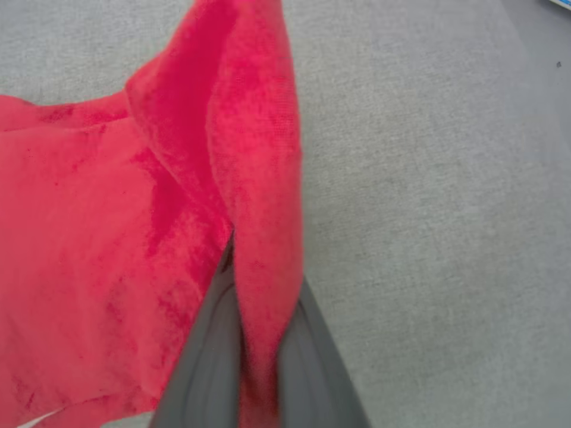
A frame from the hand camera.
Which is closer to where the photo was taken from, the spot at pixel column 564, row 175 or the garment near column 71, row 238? the garment near column 71, row 238
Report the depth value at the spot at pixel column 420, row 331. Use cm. around 15.4 cm
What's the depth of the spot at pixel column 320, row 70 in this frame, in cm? around 17.6 cm
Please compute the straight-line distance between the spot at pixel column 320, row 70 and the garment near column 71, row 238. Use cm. around 16.9 cm
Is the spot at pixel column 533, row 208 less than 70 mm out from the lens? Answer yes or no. no
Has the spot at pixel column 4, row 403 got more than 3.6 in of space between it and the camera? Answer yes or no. yes
